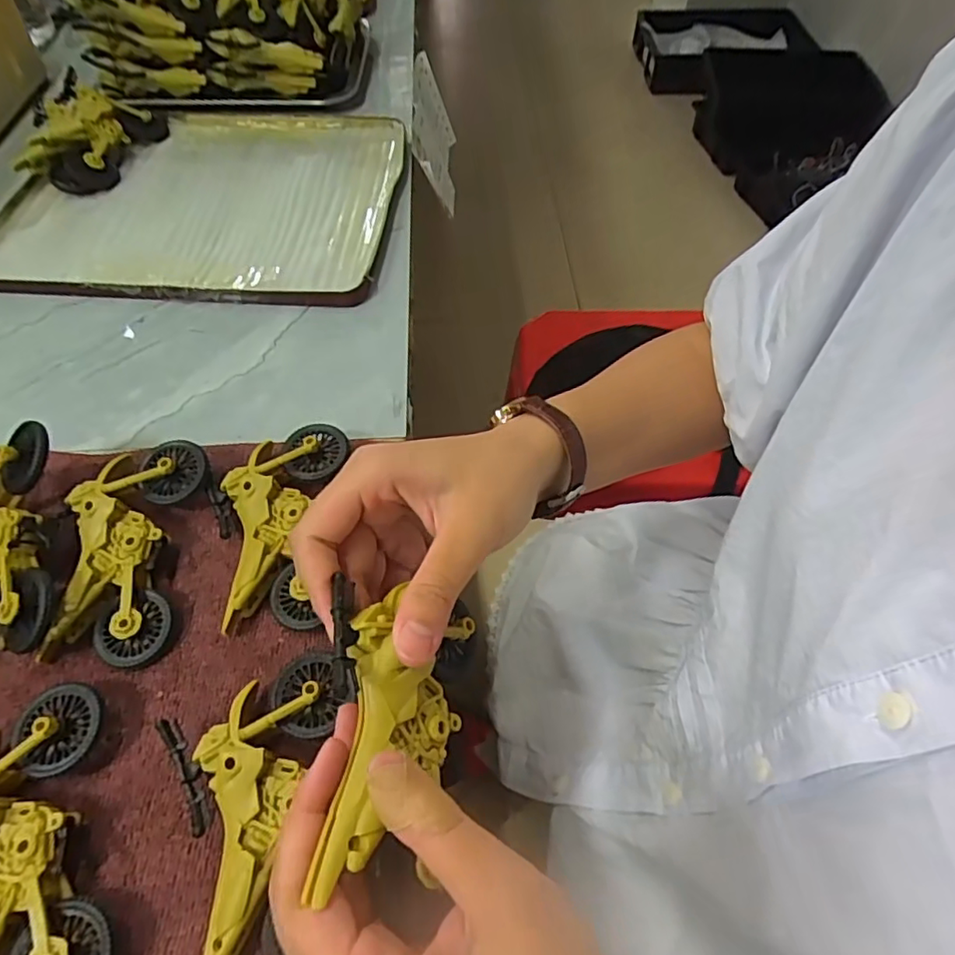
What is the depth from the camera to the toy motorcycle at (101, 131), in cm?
49.4
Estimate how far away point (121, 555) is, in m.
0.286
